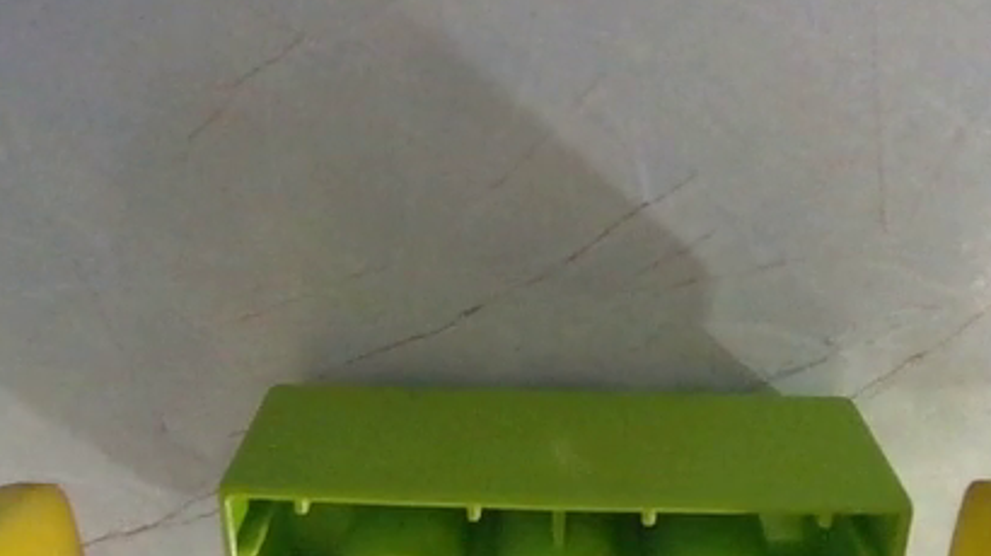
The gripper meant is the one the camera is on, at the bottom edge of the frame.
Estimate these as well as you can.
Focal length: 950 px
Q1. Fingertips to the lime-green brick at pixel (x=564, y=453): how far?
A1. 0.9 cm

